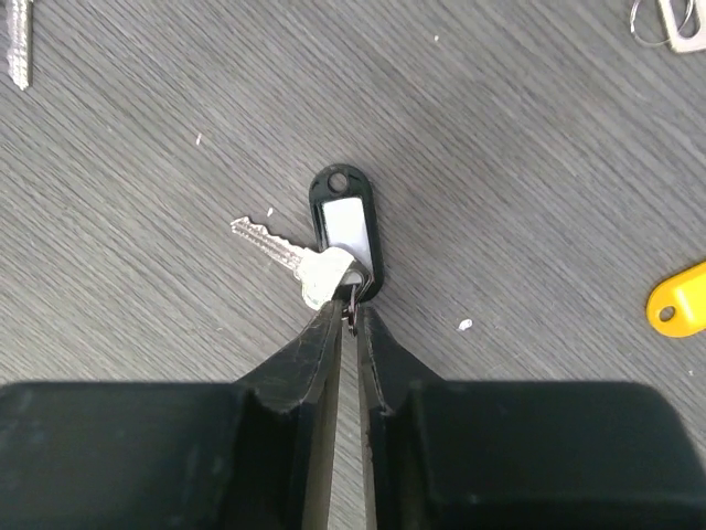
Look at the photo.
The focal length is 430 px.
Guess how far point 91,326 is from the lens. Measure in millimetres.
168 mm
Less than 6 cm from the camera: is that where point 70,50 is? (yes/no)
no
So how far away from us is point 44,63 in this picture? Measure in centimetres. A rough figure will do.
15 cm
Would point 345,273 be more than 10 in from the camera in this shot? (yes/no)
no
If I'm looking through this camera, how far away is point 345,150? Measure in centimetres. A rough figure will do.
14 cm
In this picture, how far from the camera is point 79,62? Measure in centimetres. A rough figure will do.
15 cm
